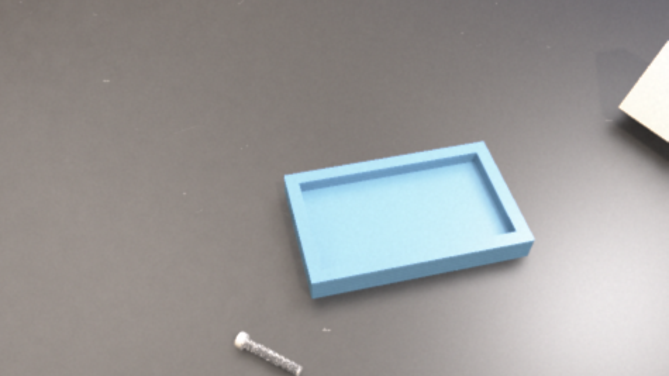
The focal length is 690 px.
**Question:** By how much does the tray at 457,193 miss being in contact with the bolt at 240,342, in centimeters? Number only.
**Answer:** 3.4

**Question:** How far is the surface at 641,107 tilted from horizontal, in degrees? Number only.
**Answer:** 59

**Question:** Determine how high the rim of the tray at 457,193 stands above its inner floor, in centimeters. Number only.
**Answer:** 0.8

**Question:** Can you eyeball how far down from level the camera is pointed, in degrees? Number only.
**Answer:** 52

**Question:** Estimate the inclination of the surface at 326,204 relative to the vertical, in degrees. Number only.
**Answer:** 90

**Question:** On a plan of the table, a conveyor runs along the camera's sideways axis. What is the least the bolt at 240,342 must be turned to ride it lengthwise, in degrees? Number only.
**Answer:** 28

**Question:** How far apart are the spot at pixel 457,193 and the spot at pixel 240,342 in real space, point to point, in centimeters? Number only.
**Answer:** 14.1

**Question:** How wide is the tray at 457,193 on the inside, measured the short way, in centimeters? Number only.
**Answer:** 5.4

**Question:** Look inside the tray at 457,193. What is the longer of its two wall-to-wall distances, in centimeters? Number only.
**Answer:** 10.1

